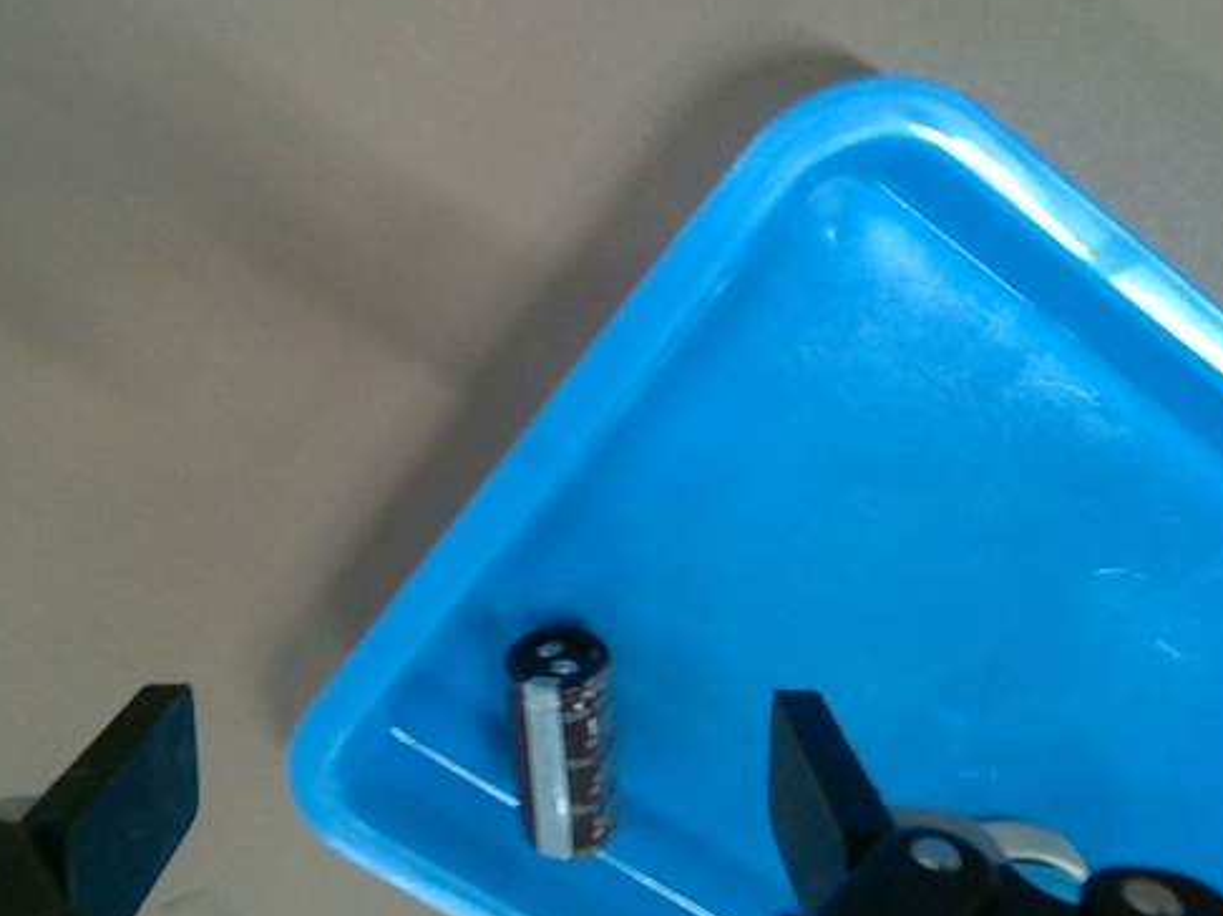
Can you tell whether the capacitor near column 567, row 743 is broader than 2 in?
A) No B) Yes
A)
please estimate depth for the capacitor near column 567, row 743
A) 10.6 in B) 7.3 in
A)
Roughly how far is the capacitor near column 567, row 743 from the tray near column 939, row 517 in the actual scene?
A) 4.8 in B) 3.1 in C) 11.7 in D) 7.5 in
A)
